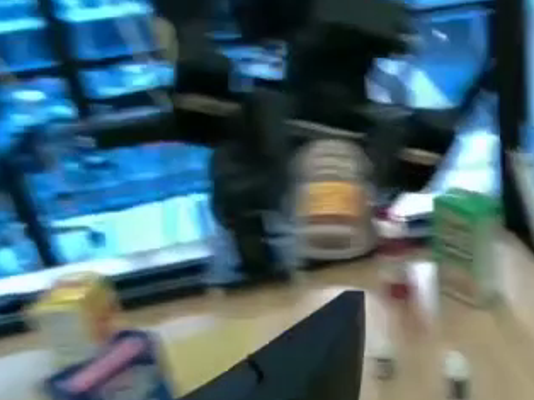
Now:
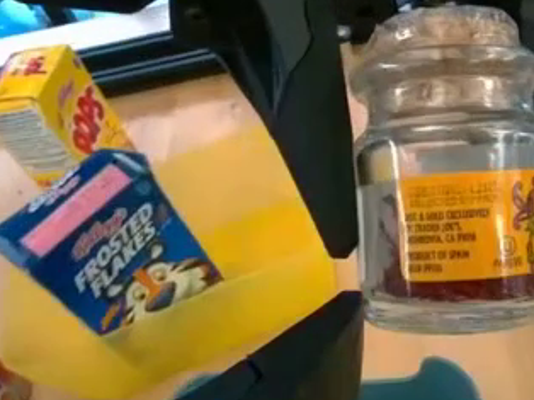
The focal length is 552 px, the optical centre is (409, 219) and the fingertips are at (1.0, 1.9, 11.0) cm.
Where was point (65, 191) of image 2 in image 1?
[98, 353]
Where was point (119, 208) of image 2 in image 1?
[137, 364]
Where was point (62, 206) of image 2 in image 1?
[98, 361]
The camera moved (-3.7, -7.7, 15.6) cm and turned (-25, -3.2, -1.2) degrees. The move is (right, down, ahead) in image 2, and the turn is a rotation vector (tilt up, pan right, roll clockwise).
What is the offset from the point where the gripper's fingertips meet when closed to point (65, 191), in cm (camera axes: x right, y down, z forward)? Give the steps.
Match in image 1: (98, 353)
Lens distortion: small
Corrected for the turn = (98, 353) rotated by (25, 3.2, 1.2) degrees = (139, 102)
Shift in y = 102 - 191 = -89 px
Pixels from centre = 102 - 219 = -117 px
Depth = (focal length × move down - pixels from centre × move ahead) / shift = (552 × (-7.7) - (-117) × 15.6) / (-89) = (-4250.4 - (-1825.2)) / (-89) = -2425.2 / (-89) = 27.2 cm
Right of the camera ≈ -17.2 cm
Down from the camera ≈ -1.4 cm
Offset = (right, down, depth) - fingertips = (-17.2, -1.4, 27.2) - (1.0, 1.9, 11.0) = (-18.2, -3.3, 16.2) cm
Would closing now pinch that exact spot? no
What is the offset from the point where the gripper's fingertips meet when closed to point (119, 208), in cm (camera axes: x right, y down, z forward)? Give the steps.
Match in image 1: (137, 364)
Lens distortion: small
Corrected for the turn = (137, 364) rotated by (25, 3.2, 1.2) degrees = (178, 113)
Shift in y = 113 - 208 = -95 px
Pixels from centre = 113 - 219 = -106 px
Depth = (focal length × move down - pixels from centre × move ahead) / shift = (552 × (-7.7) - (-106) × 15.6) / (-95) = (-4250.4 - (-1653.6)) / (-95) = -2596.8 / (-95) = 27.3 cm
Right of the camera = (x - centre x) × depth / focal length = (119 - 409) × 27.3 / 552 = -14.3 cm
Down from the camera = (y - centre y) × depth / focal length = (208 - 219) × 27.3 / 552 = -0.5 cm
Offset = (right, down, depth) - fingertips = (-14.3, -0.5, 27.3) - (1.0, 1.9, 11.0) = (-15.3, -2.4, 16.3) cm
Would closing now pinch that exact spot? no
